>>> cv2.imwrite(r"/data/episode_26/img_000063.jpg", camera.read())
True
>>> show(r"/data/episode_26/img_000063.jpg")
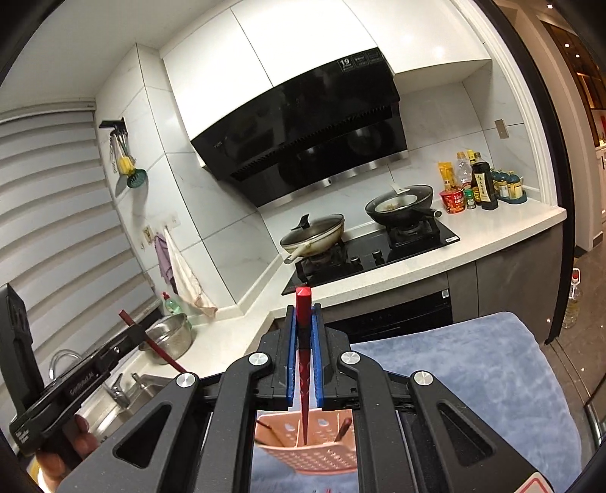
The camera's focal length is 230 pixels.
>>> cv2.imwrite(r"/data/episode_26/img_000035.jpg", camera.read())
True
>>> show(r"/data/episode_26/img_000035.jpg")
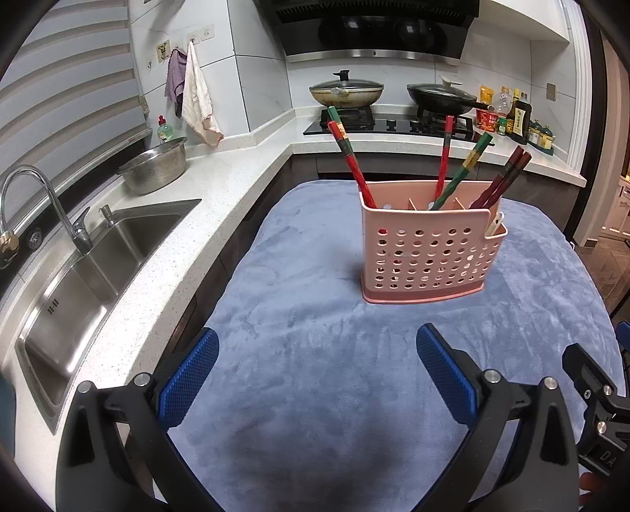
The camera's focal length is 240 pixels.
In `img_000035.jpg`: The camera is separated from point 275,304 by 328 millimetres.
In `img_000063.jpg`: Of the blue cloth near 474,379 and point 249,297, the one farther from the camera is point 249,297.
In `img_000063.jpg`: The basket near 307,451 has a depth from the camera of 236 millimetres.
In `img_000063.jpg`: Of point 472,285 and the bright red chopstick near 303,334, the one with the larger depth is point 472,285.
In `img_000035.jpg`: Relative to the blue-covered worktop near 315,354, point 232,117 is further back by 462 millimetres.
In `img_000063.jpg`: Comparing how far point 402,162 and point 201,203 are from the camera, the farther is point 402,162.
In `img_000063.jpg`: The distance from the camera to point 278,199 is 1292 millimetres.
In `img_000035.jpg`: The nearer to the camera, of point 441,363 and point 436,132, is point 441,363.
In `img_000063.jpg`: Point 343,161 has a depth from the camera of 1100 millimetres.
